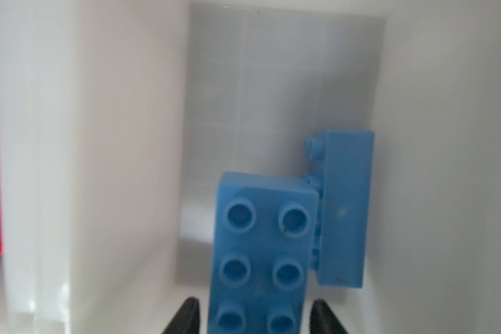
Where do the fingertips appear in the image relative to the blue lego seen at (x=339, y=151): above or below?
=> Below
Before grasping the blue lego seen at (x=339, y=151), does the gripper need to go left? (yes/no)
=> No
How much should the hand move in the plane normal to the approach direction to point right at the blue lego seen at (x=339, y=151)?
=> Right: 30 millimetres; up: 49 millimetres
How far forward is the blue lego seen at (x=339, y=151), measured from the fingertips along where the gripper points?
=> 29 millimetres
